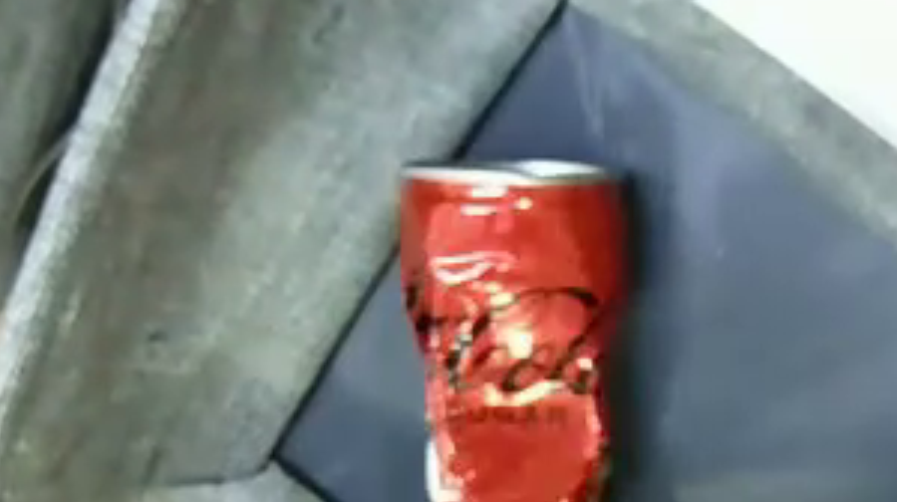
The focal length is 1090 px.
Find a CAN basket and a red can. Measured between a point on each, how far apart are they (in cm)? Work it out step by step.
CAN basket: pixel (145, 234), depth: about 24.8 cm
Red can: pixel (521, 437), depth: about 24.7 cm
Gap across the image: about 10.2 cm
Depth gap = 24.8 - 24.7 = 0.1 cm
Total distance = sqrt(gap across the image^2 + depth gap^2) = sqrt(10.2^2 + 0.1^2) = 10.2 cm
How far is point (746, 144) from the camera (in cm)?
24.8
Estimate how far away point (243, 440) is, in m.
0.31
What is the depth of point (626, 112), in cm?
25.5
